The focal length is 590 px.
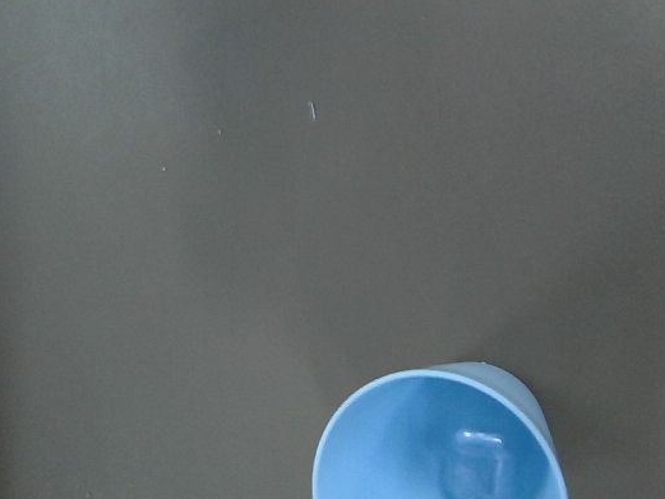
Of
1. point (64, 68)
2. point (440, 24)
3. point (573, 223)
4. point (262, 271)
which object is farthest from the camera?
point (64, 68)

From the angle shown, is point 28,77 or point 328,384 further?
point 28,77

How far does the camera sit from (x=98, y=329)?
328mm

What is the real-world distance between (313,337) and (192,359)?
6.9 centimetres

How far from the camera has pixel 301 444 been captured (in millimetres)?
278

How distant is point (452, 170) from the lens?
25.4 centimetres

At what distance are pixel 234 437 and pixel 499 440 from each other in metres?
0.130

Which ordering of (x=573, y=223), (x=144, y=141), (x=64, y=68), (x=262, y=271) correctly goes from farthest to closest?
(x=64, y=68), (x=144, y=141), (x=262, y=271), (x=573, y=223)

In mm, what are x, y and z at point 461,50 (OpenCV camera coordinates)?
(56, -87, 255)

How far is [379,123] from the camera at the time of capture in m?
0.269

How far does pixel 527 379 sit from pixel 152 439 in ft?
0.636

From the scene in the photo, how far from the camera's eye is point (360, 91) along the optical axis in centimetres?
27.3

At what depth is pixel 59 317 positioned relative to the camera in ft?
1.113

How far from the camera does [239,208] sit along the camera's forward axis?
296mm

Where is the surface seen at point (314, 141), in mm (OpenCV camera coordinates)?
(-8, -52, 281)

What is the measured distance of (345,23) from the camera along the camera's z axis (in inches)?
10.92

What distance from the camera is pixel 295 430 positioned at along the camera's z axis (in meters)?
0.279

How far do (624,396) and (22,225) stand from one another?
1.079ft

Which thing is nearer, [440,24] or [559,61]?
[559,61]

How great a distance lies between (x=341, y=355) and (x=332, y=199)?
0.237ft

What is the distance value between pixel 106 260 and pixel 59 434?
102mm

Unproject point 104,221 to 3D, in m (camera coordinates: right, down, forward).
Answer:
(-0.124, -0.015, 0.329)
